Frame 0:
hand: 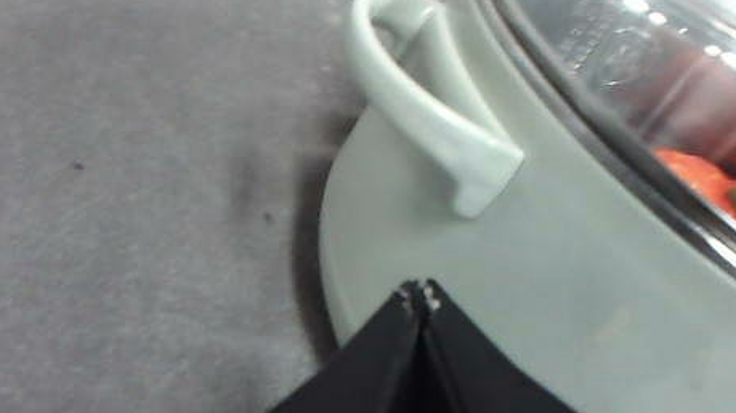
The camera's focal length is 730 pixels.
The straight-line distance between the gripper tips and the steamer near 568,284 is 6.3 cm.
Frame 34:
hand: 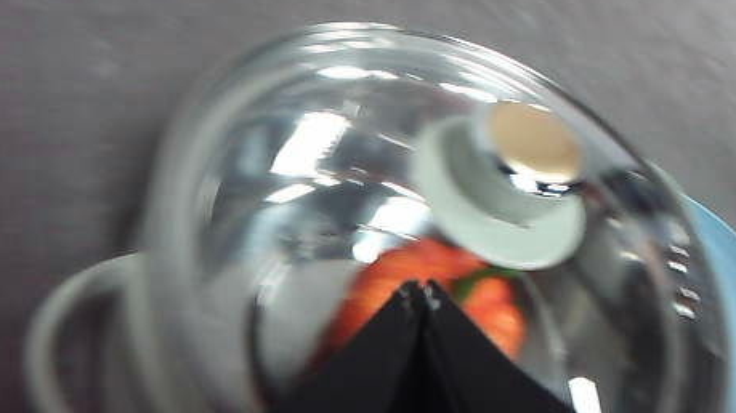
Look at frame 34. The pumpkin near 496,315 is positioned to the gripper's right.
